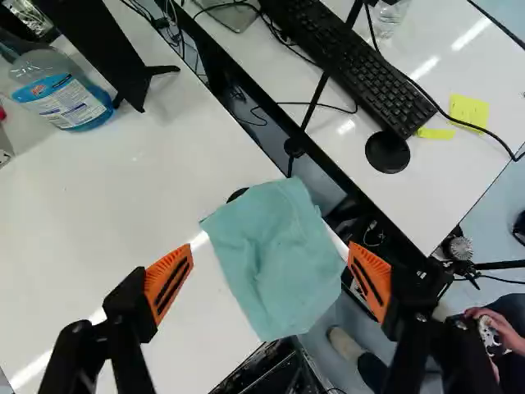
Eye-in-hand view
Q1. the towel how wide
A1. 19.1 cm

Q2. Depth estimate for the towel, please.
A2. 31.9 cm

